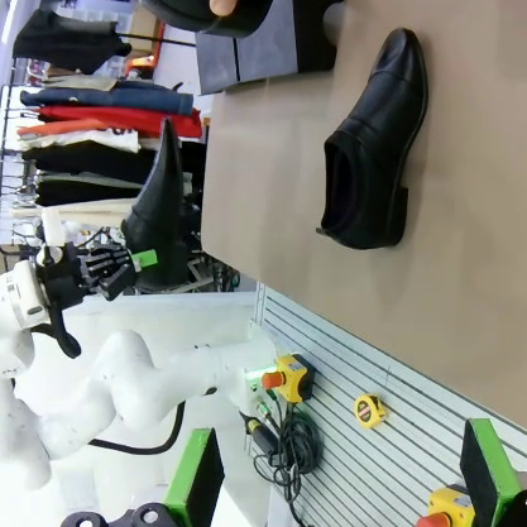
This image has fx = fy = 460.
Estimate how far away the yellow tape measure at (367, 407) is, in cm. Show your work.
Physical size: about 6.1 cm
Edge pixels: (358, 396), (379, 422)
Apparent size = sqrt((379 - 358)^2 + (422 - 396)^2) = 33 px
Distance from the camera = focal length * physical size / apparent size = 460 * 6.1 / 33 = 85.0 cm
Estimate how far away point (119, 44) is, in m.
1.662
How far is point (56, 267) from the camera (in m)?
0.555
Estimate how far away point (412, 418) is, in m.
0.743
